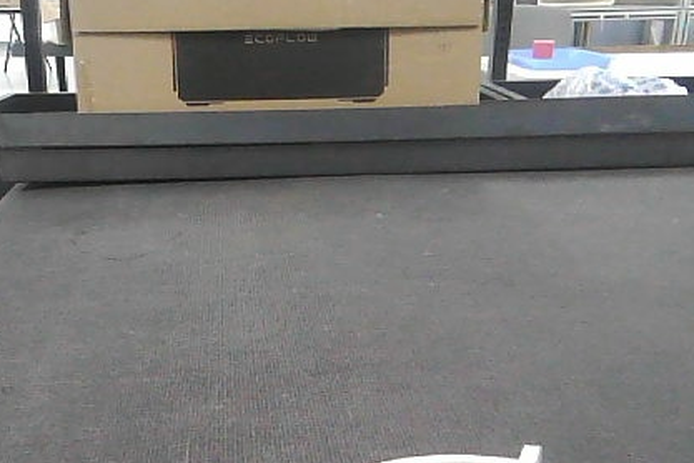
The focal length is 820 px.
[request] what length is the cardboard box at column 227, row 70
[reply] 18.3 inches
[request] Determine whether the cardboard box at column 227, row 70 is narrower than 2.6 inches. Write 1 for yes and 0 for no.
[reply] 0
